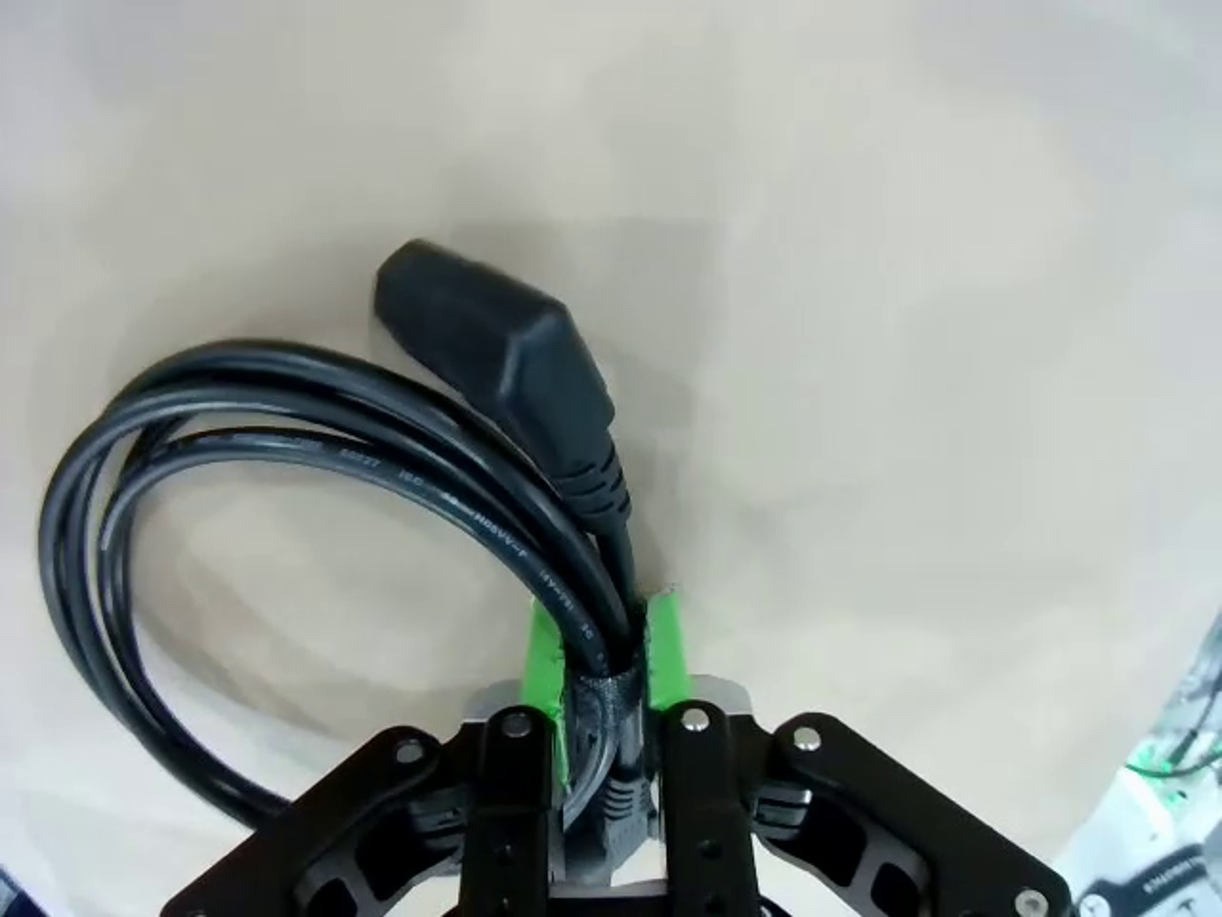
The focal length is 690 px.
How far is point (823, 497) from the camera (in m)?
0.15
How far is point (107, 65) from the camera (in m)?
0.10
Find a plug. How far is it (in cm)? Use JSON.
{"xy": [503, 342], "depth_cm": 9.6}
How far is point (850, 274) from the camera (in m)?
0.13
